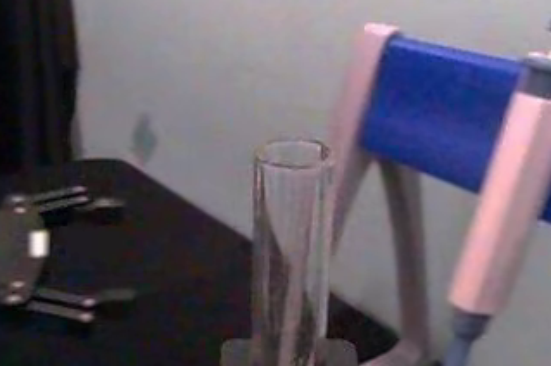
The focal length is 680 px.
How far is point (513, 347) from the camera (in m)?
0.484
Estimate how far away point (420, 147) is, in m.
0.367
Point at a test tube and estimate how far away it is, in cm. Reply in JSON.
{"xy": [297, 344], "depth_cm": 13.7}
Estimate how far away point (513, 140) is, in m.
0.293
